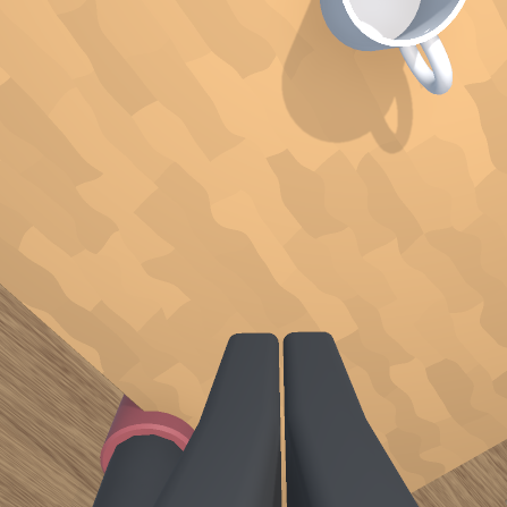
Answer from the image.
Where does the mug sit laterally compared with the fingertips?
right: 8 centimeters
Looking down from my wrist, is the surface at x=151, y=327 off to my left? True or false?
true
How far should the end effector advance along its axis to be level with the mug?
28 centimeters
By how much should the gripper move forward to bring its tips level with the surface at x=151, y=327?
29 centimeters
